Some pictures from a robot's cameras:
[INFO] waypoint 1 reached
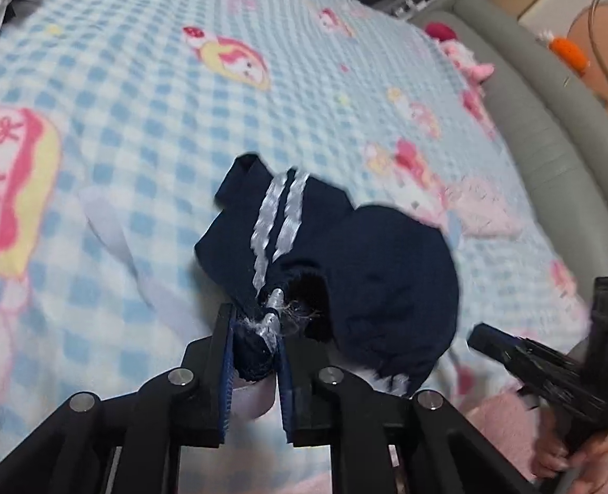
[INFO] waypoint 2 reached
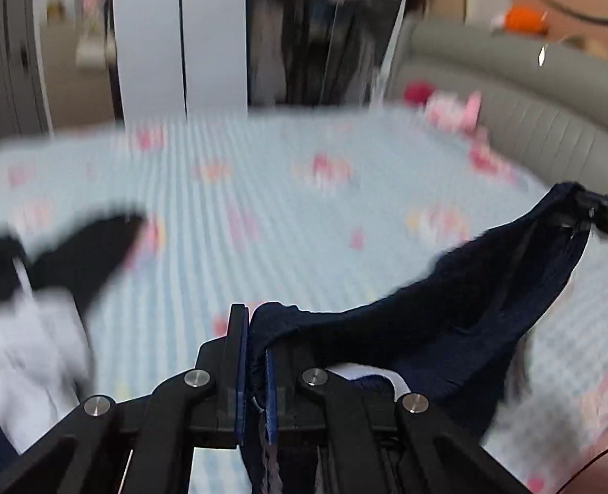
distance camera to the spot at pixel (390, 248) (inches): 25.6
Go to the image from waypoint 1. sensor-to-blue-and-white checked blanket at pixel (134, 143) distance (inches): 7.7
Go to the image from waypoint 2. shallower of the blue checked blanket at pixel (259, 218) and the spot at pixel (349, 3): blue checked blanket at pixel (259, 218)
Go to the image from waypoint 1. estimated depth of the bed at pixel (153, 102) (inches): 8.8
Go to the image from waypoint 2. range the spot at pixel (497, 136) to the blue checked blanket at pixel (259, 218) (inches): 33.6
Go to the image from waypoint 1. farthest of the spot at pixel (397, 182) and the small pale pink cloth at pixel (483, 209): small pale pink cloth at pixel (483, 209)
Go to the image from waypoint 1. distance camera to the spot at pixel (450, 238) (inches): 17.5
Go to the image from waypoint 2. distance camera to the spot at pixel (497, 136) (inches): 36.3
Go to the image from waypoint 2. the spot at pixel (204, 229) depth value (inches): 25.8
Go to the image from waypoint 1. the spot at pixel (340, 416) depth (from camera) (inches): 2.6
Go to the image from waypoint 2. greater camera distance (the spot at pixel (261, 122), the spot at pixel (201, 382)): spot at pixel (261, 122)
